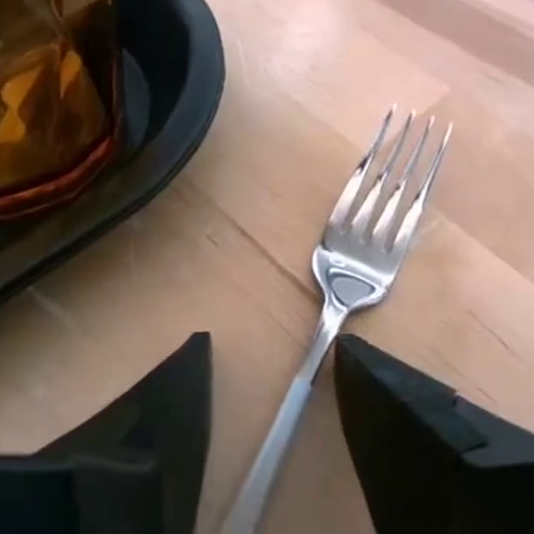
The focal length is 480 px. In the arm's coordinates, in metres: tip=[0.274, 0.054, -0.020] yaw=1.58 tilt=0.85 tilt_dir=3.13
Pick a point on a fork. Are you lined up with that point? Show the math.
Fork: pixel (358, 297)
Going straight down, the gripper lands at: (278, 357)
Offset right in the image ≈ 0.020 m
Offset up in the image ≈ 0.016 m
Image right, in the arm's axes = (cos(yaw), sin(yaw)) = (cos(1.58), sin(1.58)) = (-0.009, 1.000)
Image up, in the arm's axes = (-sin(yaw), cos(yaw)) = (-1.000, -0.009)
Move = offset right · image right + offset up · image up = 0.020 · (-0.009, 1.000) + 0.016 · (-1.000, -0.009) = (-0.016, 0.020) m
Target = tip + move = (0.274, 0.054) + (-0.016, 0.020) = (0.258, 0.074) m
Distance to move = √((-0.016)² + 0.020²) = 0.026 m
Lined up (within 0.02 m)? 0.026 ≥ 0.02, so no
